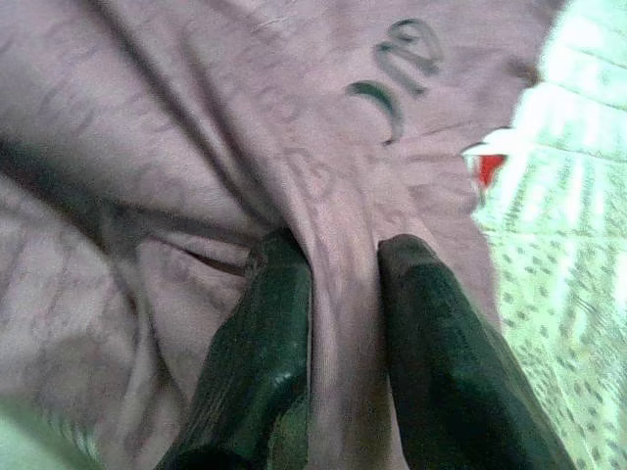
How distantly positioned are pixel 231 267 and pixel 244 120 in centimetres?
3.8

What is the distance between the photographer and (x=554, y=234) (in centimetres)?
33.3

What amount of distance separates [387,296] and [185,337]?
5.4 centimetres

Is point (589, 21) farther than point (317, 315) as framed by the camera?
Yes

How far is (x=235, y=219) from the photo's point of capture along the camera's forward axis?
0.316ft

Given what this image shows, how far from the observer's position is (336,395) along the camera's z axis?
0.230 feet

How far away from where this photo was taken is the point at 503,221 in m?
0.308

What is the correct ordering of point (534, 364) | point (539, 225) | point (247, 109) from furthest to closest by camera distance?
point (539, 225)
point (534, 364)
point (247, 109)

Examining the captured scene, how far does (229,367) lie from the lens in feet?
0.191

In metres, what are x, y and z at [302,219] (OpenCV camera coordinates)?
(-0.002, -0.003, 0.078)

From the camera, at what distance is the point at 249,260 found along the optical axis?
0.076 m

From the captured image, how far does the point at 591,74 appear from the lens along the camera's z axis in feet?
1.751

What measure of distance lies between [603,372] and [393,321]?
30.5 cm

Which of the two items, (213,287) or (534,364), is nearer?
(213,287)

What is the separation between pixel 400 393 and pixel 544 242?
0.311 meters

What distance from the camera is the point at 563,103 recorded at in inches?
17.89

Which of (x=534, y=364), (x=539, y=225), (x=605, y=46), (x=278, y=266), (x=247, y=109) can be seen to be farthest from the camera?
(x=605, y=46)

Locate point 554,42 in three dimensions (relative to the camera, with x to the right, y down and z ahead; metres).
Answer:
(0.326, -0.257, 0.525)

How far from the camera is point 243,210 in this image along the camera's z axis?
95 millimetres

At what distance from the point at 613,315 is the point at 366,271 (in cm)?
34.1

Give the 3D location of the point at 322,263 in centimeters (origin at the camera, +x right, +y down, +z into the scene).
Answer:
(0.2, 0.6, 7.6)

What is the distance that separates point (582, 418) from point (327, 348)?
275 mm

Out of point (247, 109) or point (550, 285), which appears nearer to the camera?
point (247, 109)
